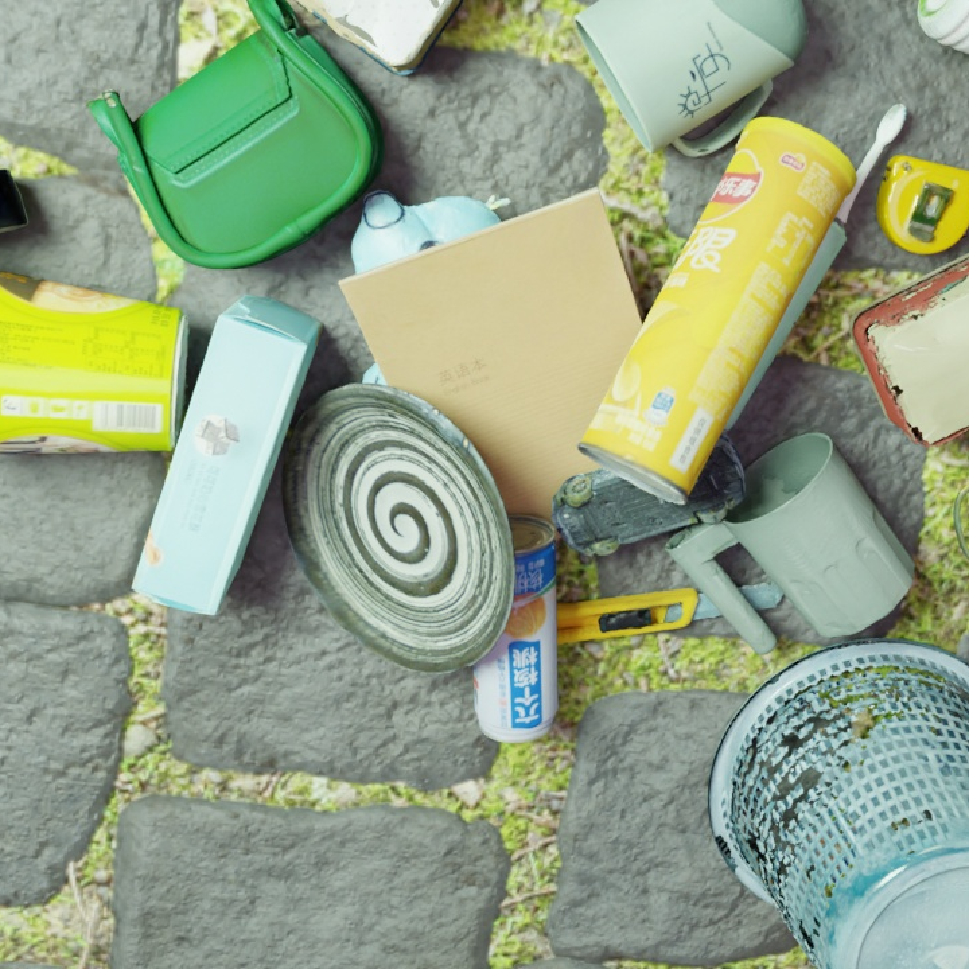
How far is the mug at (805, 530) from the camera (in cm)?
77.6
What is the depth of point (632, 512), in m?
0.734
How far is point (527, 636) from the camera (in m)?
0.735
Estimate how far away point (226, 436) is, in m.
0.686
